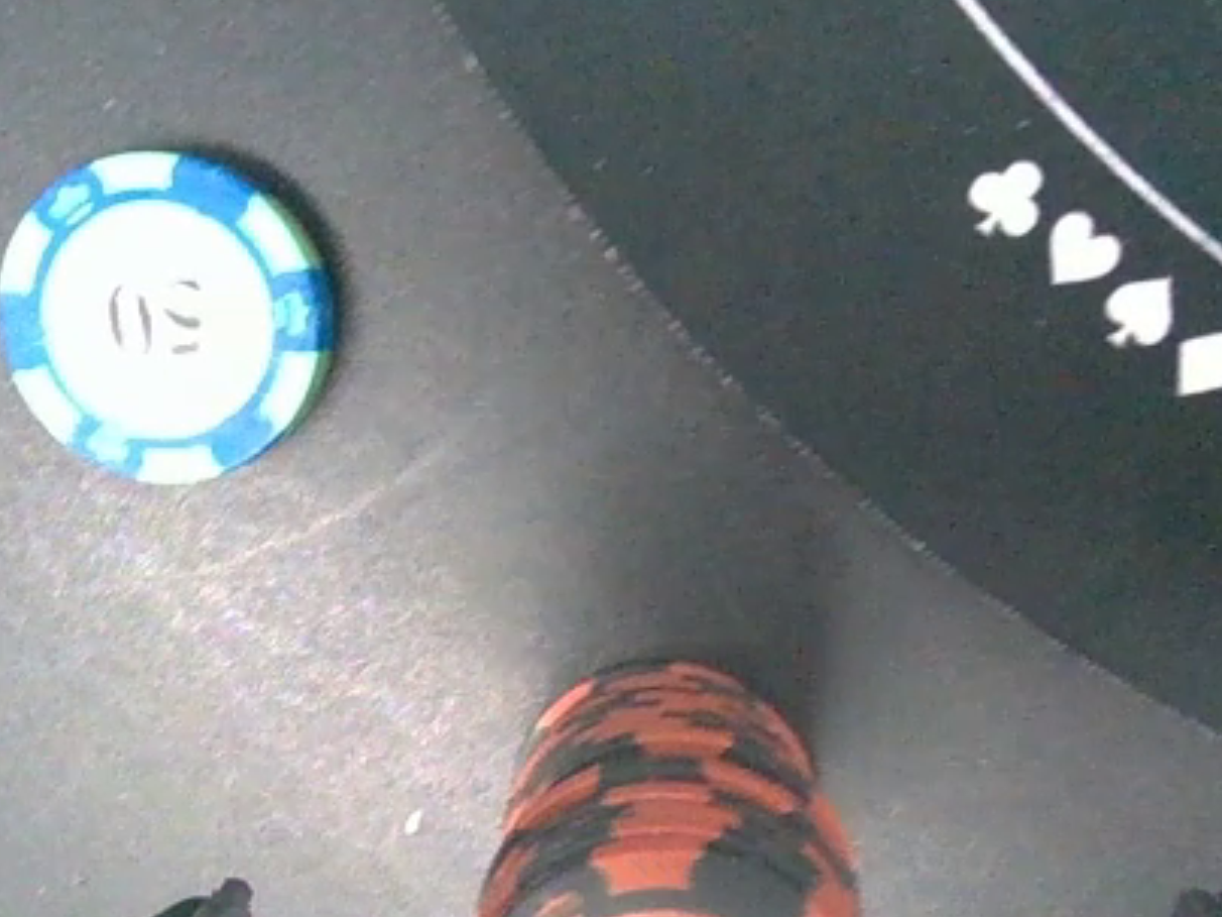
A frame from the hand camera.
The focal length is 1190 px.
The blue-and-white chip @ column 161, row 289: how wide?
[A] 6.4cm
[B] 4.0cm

B

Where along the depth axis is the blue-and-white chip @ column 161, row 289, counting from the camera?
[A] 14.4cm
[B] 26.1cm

A

